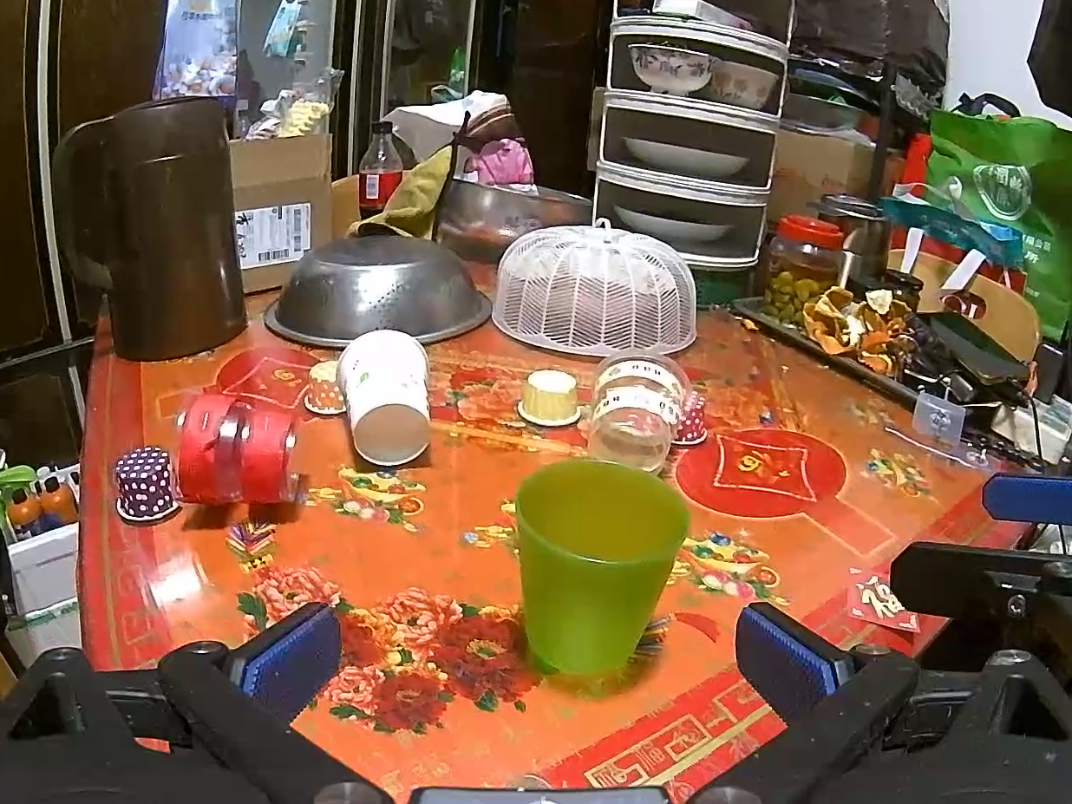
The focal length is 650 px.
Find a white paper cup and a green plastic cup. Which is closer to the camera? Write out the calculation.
White paper cup: at (386, 395), depth: about 40.4 cm
Green plastic cup: at (595, 566), depth: about 24.1 cm
Depths: 24.1 < 40.4
Closer to the camera: green plastic cup
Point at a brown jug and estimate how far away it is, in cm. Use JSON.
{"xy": [160, 228], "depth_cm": 50.8}
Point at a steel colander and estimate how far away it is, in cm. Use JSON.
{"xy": [382, 289], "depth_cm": 61.7}
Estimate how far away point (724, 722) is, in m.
0.275
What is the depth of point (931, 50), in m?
0.889
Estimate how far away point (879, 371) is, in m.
0.619
